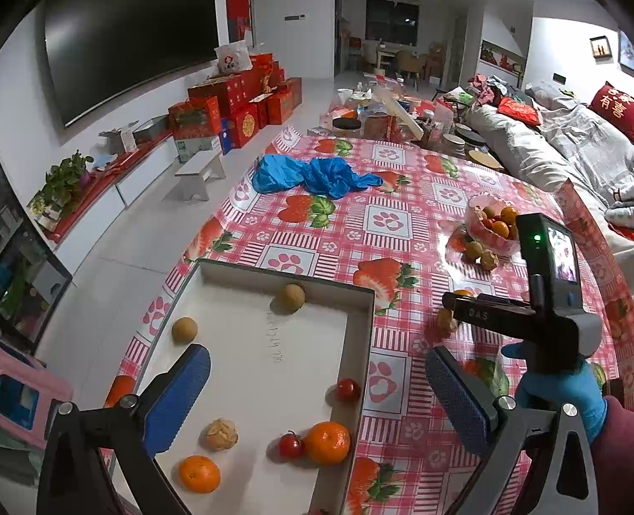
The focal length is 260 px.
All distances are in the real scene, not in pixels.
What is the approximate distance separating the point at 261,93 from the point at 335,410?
2.673m

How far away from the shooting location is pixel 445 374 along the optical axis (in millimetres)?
85

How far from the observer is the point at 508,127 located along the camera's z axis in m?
1.379

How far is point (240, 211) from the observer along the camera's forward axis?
0.398 m

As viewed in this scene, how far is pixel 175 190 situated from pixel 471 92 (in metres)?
2.710

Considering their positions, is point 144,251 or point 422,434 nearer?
point 422,434

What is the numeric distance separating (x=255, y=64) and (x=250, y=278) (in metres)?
2.537

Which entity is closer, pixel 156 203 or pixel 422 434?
pixel 422 434

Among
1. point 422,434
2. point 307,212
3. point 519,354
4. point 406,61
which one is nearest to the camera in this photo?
point 519,354

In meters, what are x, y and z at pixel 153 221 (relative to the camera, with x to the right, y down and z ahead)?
(-0.921, -0.216, 1.252)

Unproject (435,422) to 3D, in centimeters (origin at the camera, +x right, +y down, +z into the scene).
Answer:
(11.8, 16.1, 19.9)

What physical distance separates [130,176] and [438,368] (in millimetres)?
1772

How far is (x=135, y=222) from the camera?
4.091 feet

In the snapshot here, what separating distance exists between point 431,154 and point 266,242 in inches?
18.28

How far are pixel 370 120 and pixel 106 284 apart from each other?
1356mm

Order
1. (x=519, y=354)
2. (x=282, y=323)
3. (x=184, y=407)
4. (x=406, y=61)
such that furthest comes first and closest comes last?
1. (x=406, y=61)
2. (x=282, y=323)
3. (x=519, y=354)
4. (x=184, y=407)

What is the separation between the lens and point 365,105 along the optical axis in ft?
3.175

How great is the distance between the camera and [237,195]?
40.3cm

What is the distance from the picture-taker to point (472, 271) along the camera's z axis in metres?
0.326

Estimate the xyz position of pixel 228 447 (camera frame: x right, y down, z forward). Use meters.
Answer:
(-0.078, 0.164, 0.171)

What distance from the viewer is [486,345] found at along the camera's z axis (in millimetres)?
251

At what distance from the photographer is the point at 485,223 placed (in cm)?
34.9

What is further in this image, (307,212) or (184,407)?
(307,212)
